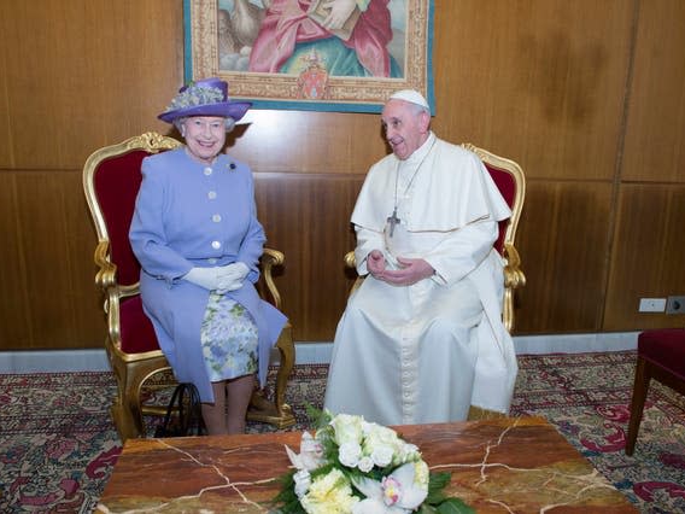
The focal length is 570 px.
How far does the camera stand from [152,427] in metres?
3.05

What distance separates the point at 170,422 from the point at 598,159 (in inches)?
128

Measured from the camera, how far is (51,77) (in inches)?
133

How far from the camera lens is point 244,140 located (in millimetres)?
3627

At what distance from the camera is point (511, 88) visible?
147 inches

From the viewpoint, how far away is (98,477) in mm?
2547

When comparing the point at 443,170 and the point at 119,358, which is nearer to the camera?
the point at 119,358

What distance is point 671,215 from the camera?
4125 millimetres

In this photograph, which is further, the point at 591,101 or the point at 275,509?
the point at 591,101

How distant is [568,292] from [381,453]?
334 cm

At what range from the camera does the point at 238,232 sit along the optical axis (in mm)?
2716

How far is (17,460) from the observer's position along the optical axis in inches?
105

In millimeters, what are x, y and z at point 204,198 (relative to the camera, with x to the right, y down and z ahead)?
(-637, -270, 2649)

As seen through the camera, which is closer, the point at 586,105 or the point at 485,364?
the point at 485,364

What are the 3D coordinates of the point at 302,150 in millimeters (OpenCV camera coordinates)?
(-259, -685, 3668)

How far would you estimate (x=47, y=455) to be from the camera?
8.93 ft

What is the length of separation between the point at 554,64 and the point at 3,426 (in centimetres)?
390

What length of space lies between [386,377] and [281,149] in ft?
5.51

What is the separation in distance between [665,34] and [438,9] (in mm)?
1613

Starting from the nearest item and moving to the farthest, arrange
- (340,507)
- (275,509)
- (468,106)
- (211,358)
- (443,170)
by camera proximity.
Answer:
(340,507)
(275,509)
(211,358)
(443,170)
(468,106)

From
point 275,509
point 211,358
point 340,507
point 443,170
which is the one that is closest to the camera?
point 340,507

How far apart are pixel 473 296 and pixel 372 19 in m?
1.88

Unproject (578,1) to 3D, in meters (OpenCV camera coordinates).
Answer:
(1.55, -1.67, 3.71)
